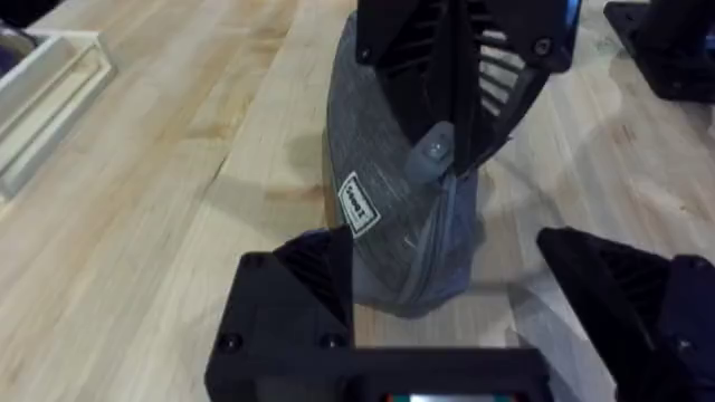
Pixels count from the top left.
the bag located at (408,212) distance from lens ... 204 millimeters
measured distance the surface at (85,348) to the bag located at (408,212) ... 196 millimeters
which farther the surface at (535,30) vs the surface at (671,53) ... The surface at (671,53)
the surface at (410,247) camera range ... 207 millimeters
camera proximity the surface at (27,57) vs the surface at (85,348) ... The surface at (85,348)
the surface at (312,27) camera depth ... 485 millimeters
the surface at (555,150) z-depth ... 335 millimeters
